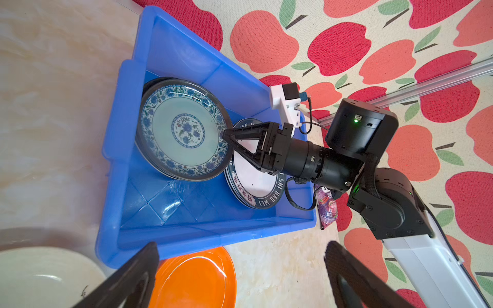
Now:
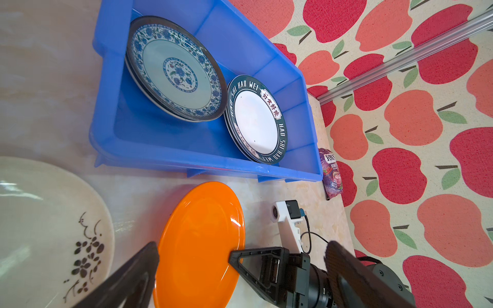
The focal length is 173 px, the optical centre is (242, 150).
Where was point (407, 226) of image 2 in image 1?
[398, 259]
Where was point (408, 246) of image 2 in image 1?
[398, 279]
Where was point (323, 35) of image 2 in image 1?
[326, 69]
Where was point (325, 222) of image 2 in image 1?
[317, 252]
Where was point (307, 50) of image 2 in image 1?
[310, 81]
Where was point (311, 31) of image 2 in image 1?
[315, 66]
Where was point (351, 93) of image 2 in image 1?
hidden
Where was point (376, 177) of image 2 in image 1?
hidden
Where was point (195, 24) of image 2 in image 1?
[200, 78]
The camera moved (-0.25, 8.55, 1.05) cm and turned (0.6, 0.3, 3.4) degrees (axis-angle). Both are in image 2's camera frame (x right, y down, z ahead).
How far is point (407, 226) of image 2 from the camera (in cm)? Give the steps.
Same point in image 1: (398, 259)
Lens distortion: small, but non-square pixels can throw off triangulation
Depth by eye ≈ 58.8 cm
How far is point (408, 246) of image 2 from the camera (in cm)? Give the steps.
Same point in image 1: (398, 279)
Lens distortion: small, but non-square pixels can throw off triangulation
Depth by eye ≈ 58.1 cm
